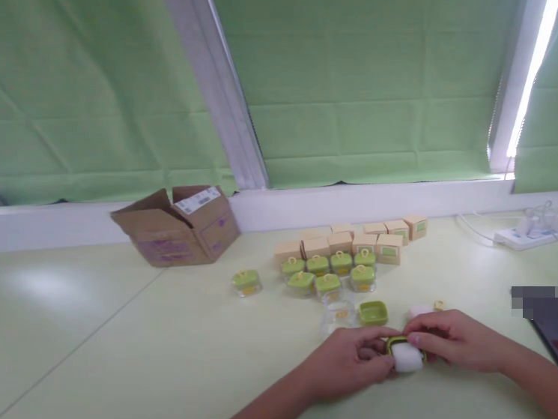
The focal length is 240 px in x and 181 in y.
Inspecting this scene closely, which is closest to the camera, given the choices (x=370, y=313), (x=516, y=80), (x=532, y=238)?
(x=370, y=313)

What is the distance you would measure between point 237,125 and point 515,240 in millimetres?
794

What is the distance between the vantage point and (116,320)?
1.813 ft

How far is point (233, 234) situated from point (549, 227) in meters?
0.82

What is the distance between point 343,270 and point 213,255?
1.126ft

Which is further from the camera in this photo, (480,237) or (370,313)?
(480,237)

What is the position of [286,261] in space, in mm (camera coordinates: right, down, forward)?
(16, 139, 520)

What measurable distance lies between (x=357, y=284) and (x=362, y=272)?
3.0cm

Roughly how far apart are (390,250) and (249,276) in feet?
0.94

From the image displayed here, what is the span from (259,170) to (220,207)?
17.4 centimetres

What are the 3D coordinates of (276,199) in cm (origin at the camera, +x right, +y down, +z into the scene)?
(-0.2, -4.1, 76.6)

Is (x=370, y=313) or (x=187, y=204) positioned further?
(x=187, y=204)

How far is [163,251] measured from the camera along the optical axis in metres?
0.68

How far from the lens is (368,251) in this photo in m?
0.48

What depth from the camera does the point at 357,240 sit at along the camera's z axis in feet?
1.68

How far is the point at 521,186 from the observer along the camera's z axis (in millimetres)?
534

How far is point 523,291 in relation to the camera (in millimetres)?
307

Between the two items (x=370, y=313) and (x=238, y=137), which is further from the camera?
(x=238, y=137)

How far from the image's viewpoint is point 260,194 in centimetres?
79.5

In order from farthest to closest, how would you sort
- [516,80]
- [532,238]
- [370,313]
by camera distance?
[516,80]
[532,238]
[370,313]

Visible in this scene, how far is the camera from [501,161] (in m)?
0.58

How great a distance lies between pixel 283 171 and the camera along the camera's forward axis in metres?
0.76

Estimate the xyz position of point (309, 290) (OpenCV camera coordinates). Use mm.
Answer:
(55, 194, 453)
